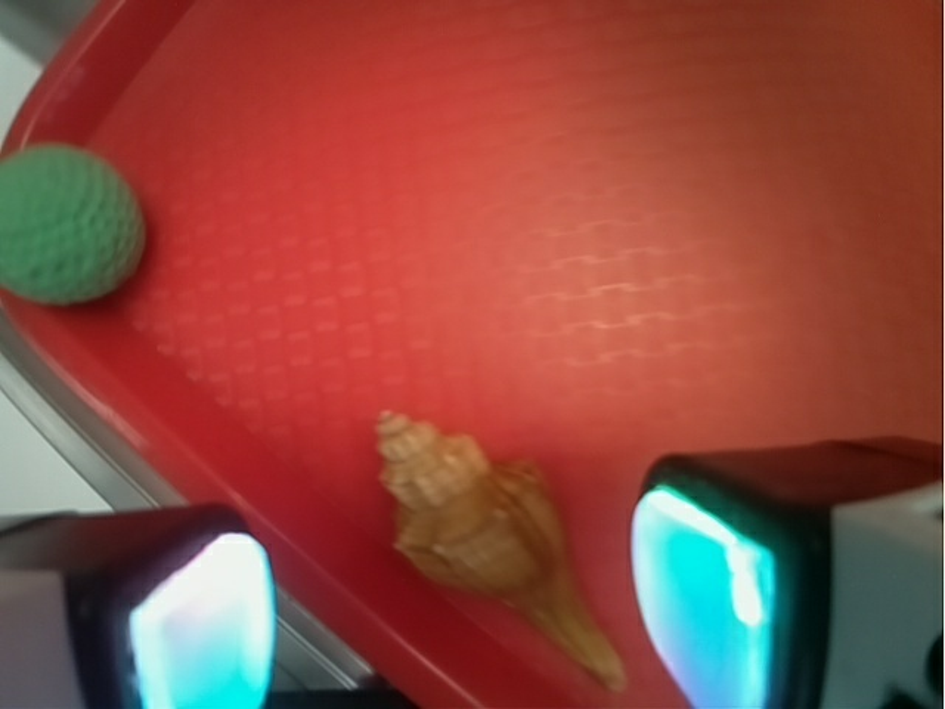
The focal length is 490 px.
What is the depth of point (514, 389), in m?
0.127
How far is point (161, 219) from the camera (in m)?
0.138
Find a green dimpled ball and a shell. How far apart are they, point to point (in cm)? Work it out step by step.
Green dimpled ball: at (62, 222), depth ≈ 10.5 cm
Shell: at (480, 532), depth ≈ 9.5 cm
Offset across the image ≈ 11.5 cm
Depth offset = 10.5 − 9.5 = 1.0 cm
Straight-line distance = √(offset across the image² + depth offset²) = √(11.5² + 1.0²) = 11.5 cm
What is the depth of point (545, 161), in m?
0.131
